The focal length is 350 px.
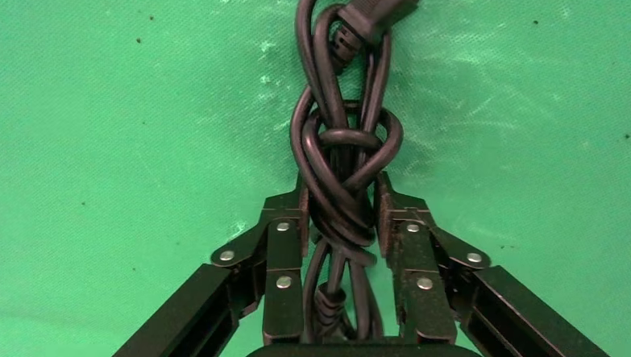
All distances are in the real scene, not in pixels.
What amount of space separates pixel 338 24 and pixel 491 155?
0.333 feet

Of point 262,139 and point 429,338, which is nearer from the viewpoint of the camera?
point 429,338

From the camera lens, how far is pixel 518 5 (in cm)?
15.2

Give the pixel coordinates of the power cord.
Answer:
(346, 148)

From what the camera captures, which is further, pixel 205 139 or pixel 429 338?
pixel 205 139

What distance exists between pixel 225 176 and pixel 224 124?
28 mm

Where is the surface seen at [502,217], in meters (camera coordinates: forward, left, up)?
(0.189, -0.102, -0.021)

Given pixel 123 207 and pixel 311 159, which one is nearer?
pixel 311 159

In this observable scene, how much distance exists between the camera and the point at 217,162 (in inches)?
7.23

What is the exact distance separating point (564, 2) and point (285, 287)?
0.17 metres

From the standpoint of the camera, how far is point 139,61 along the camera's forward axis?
16.7 centimetres

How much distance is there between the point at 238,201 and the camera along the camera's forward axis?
0.19 meters

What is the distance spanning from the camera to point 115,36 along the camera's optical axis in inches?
6.43

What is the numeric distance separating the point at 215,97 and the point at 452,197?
0.13 m

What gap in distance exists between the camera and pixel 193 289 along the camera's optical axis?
3.86 inches

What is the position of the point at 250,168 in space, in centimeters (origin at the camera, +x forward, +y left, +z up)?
(18.4, 3.4, 0.5)

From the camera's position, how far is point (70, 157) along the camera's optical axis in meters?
0.19

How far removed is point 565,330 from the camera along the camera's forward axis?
8.3 cm
